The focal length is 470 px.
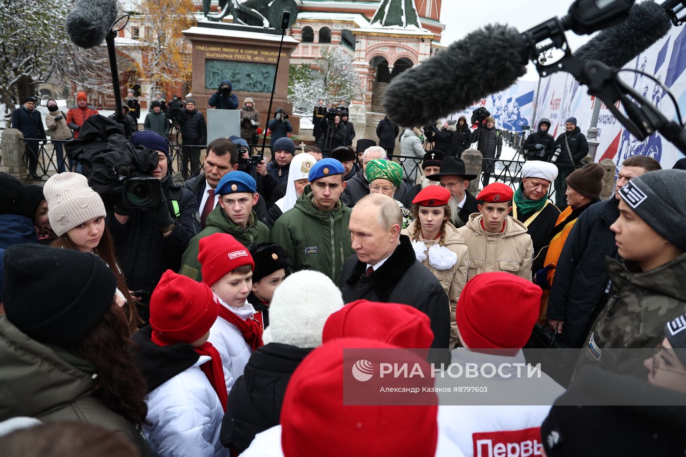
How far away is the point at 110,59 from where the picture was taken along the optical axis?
3.73m

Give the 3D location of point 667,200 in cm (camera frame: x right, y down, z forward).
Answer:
(124, -11, 182)

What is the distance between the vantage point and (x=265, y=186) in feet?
20.0

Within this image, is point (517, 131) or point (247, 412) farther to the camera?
point (517, 131)

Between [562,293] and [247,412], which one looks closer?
[247,412]

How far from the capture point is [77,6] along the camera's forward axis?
3035 millimetres

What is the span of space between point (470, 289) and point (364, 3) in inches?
2213

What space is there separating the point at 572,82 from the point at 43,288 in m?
16.8

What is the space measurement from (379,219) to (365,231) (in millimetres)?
110

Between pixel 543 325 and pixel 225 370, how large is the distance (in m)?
2.56

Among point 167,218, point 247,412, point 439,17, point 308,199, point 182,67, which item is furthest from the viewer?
point 439,17

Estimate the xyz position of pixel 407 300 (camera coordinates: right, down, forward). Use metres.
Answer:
(0.35, 0.39, 2.60)

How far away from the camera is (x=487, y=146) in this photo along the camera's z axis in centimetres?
1313

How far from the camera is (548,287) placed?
4184mm

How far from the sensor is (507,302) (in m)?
1.83

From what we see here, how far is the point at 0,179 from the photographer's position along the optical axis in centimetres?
287

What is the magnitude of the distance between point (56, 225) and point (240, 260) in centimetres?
108

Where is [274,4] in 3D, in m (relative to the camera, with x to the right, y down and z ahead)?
(-2.76, -9.04, 19.16)

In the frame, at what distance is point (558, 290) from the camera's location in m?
3.66

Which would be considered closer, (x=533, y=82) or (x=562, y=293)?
(x=562, y=293)

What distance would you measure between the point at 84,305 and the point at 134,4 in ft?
134

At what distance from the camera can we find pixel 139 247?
3414 mm

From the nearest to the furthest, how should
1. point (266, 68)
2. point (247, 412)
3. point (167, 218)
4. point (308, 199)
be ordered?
point (247, 412), point (167, 218), point (308, 199), point (266, 68)
